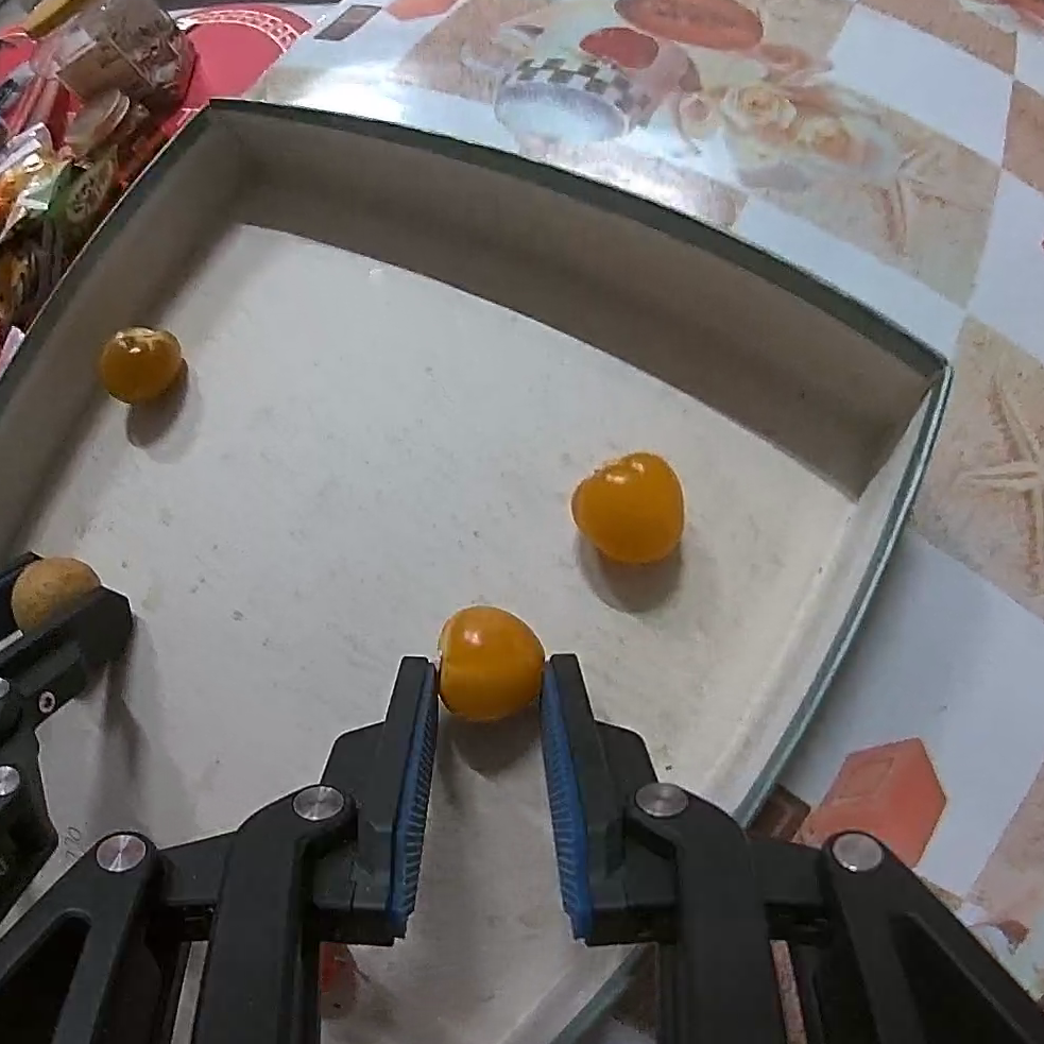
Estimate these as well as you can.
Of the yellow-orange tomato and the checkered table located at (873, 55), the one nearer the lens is the yellow-orange tomato.
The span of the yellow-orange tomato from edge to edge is 1.9 cm.
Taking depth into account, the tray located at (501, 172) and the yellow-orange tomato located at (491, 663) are 10.4 cm apart.
